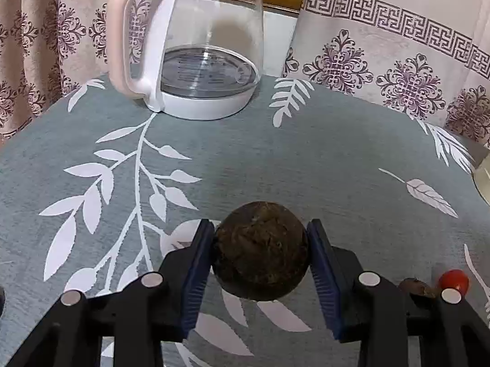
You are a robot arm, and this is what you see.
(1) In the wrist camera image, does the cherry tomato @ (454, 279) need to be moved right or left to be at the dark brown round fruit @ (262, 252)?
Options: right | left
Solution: left
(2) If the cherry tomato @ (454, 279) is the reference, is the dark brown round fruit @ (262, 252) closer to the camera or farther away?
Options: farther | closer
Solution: closer
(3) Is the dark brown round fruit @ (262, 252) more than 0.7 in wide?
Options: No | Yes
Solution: Yes
